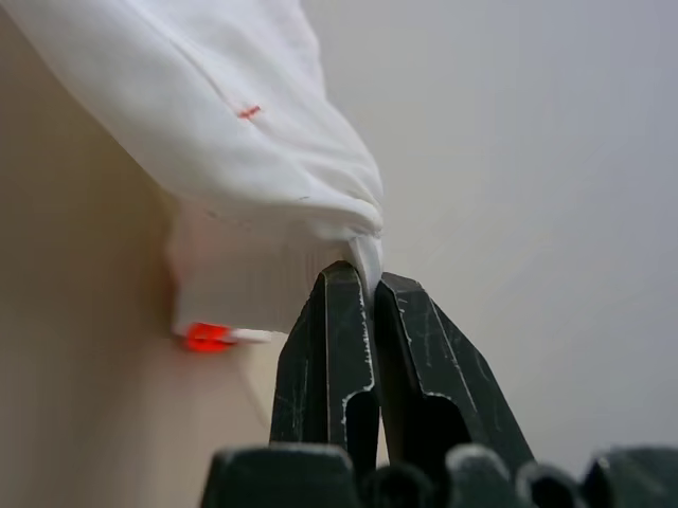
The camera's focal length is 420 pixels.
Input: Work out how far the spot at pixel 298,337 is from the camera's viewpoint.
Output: 6.9 centimetres
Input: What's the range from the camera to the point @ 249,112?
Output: 8.9 centimetres
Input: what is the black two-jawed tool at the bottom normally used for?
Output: gripping and picking things up
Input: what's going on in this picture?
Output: a scuffed black gripper is pinching a piece of white fabric with a small red mark on it, with a blurry red and white object behind it.
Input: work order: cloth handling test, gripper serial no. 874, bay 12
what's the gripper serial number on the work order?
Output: 874
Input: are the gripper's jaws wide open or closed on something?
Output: they're closed on a bit of white cloth.
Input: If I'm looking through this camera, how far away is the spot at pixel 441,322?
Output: 6.9 centimetres
